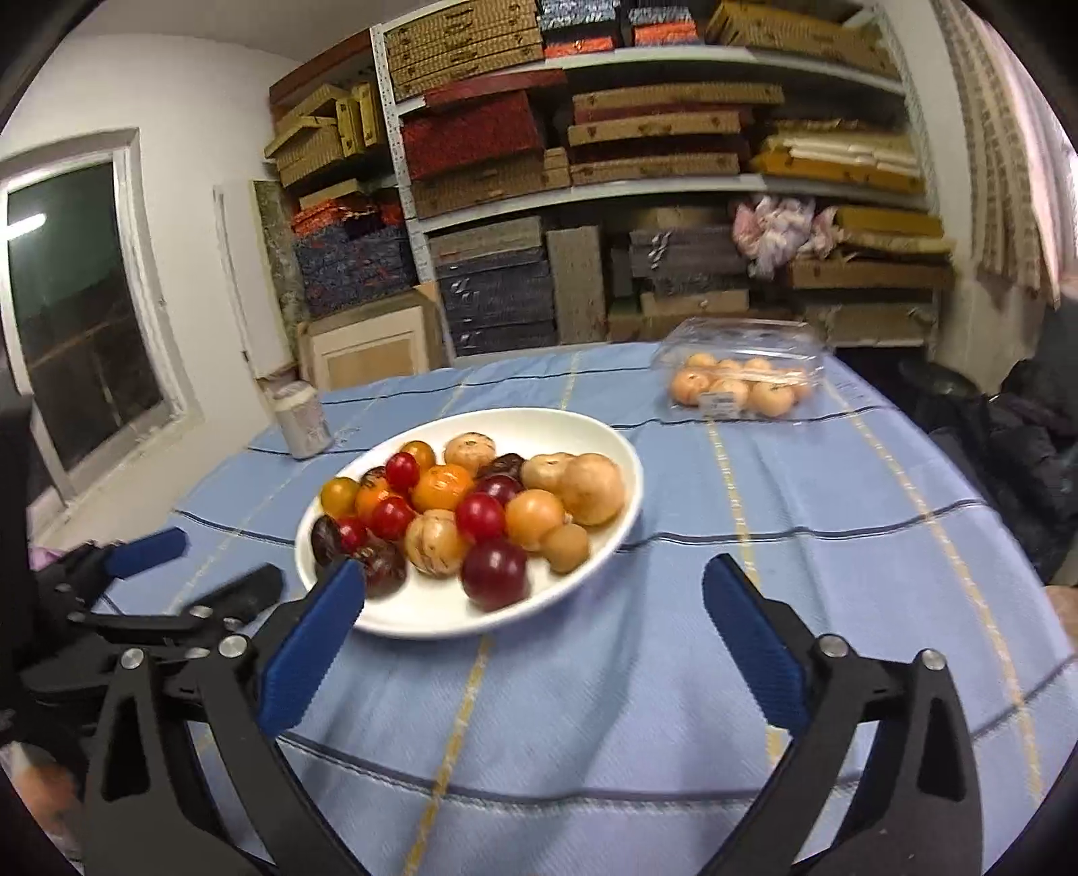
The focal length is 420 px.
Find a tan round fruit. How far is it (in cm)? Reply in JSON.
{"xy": [593, 490], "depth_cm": 24.9}
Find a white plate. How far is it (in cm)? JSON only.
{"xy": [428, 606], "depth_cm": 23.2}
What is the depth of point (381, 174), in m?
1.477
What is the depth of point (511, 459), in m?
0.329
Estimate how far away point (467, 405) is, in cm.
52.2
